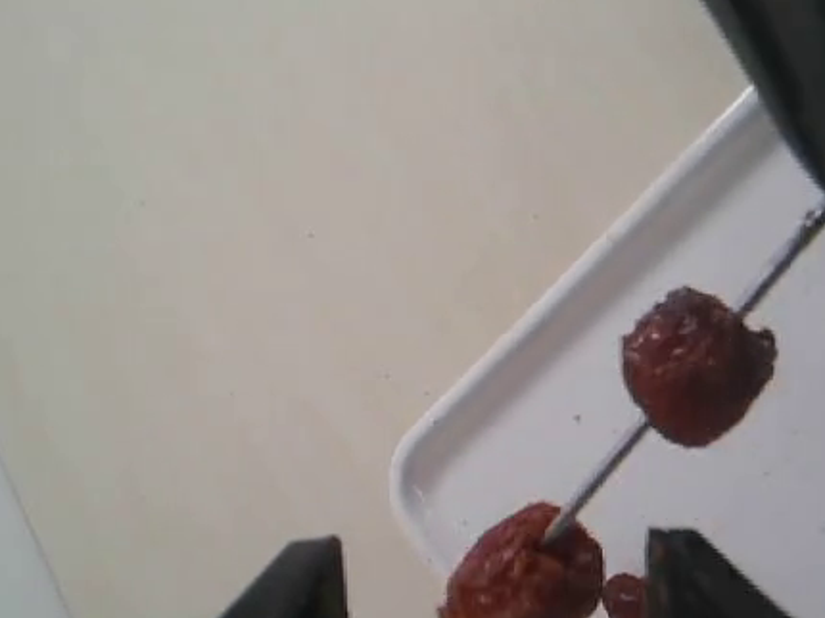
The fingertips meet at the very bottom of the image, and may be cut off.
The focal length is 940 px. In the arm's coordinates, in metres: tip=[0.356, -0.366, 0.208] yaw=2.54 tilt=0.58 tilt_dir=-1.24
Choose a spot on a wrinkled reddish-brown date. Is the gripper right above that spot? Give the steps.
Wrinkled reddish-brown date: at (518, 595)
Going straight down, the gripper lands at: (798, 433)
Offset right in the picture ~ 0.010 m (as if seen from straight overhead; perspective puts the point's pixel left of the landing spot)
Offset up in the picture ~ 0.005 m (as if seen from straight overhead; perspective puts the point's pixel below the landing spot)
Picture right, in the arm's axes = (cos(yaw), sin(yaw)) = (cos(2.54), sin(2.54)) = (-0.824, 0.566)
Picture up, in the arm's axes = (-sin(yaw), cos(yaw)) = (-0.566, -0.824)
Move = offset right * picture right + offset up * picture up = 0.010 * (-0.824, 0.566) + 0.005 * (-0.566, -0.824) = (-0.011, 0.002) m
Target = tip + move = (0.356, -0.366) + (-0.011, 0.002) = (0.345, -0.364) m
Length of the move = sqrt((-0.011)**2 + 0.002**2) = 0.011 m
Lined up (within 0.02 m)? 0.011 < 0.02, so yes
